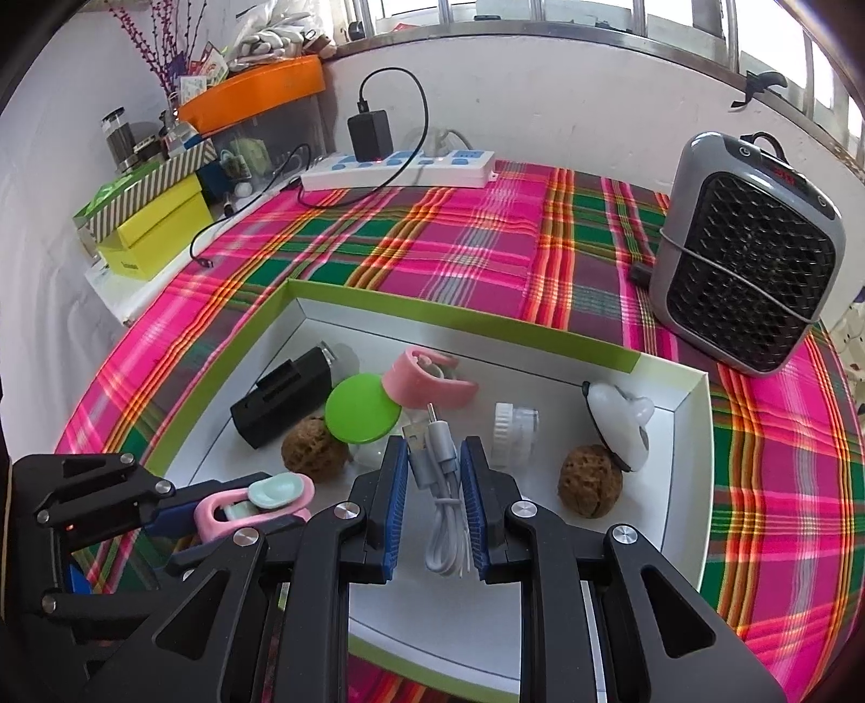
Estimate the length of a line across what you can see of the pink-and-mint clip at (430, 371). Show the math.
Real span ~ 2.3 cm
Endpoints: (430, 350), (430, 403)
Span in the image = 403 - 350 = 53 px
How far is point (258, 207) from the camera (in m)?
0.397
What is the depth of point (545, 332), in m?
0.142
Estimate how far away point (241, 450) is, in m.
0.157
